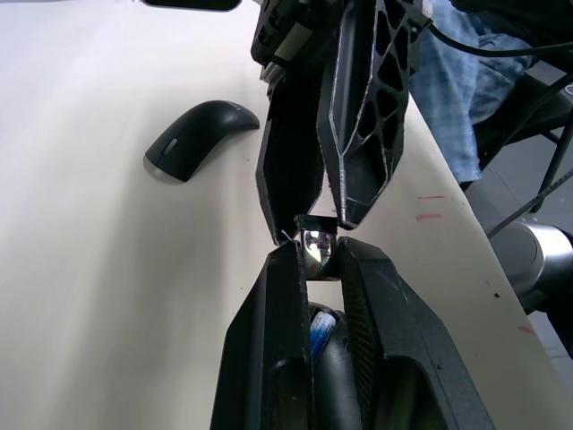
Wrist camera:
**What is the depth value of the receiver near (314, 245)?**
about 101 mm

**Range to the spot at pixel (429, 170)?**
about 300 mm

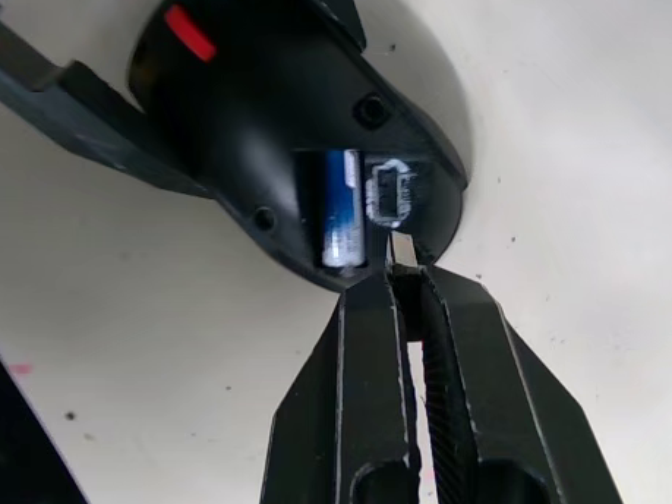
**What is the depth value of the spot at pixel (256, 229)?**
about 164 mm

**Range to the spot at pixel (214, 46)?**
about 157 mm

